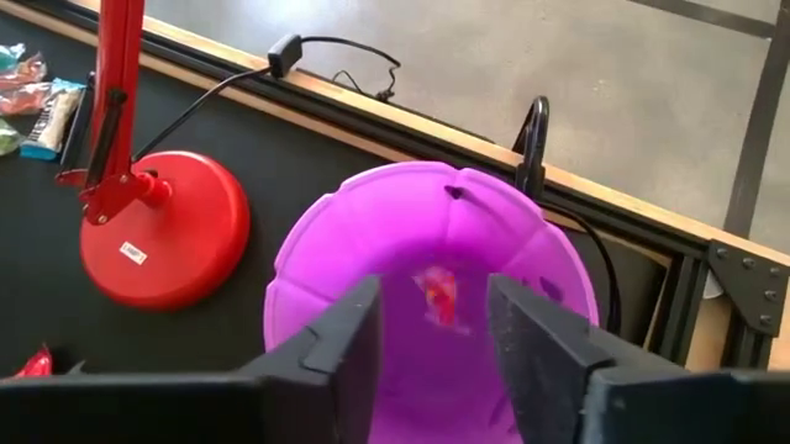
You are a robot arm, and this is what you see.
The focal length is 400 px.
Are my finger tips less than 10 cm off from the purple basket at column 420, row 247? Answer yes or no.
no
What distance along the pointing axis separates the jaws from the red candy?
~19.9 cm
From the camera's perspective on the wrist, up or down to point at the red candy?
down
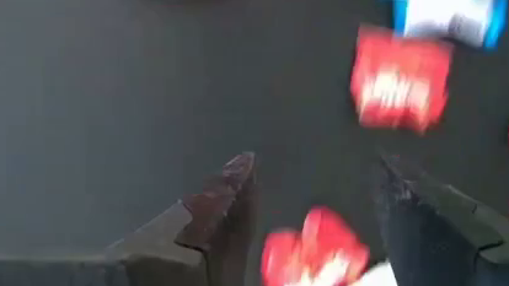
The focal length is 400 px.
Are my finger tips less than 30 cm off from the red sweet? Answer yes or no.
yes
